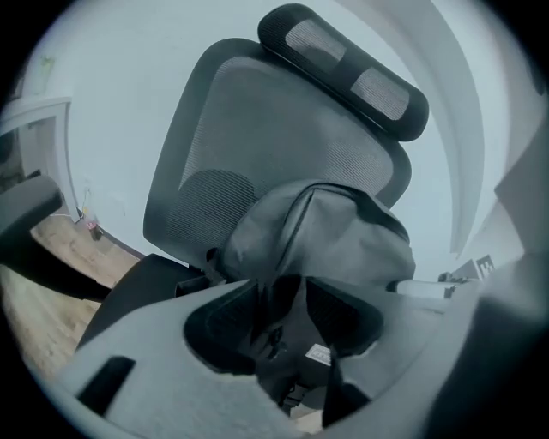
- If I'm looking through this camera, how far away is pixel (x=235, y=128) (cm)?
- 19.6 centimetres.
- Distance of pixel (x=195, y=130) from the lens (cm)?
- 18.8 centimetres.
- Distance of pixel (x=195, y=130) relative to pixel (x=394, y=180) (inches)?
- 17.9 inches.
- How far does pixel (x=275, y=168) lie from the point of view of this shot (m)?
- 0.221 metres.
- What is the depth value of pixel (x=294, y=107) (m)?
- 0.194 metres.
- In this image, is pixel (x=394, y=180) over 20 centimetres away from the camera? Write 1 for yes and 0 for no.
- 1
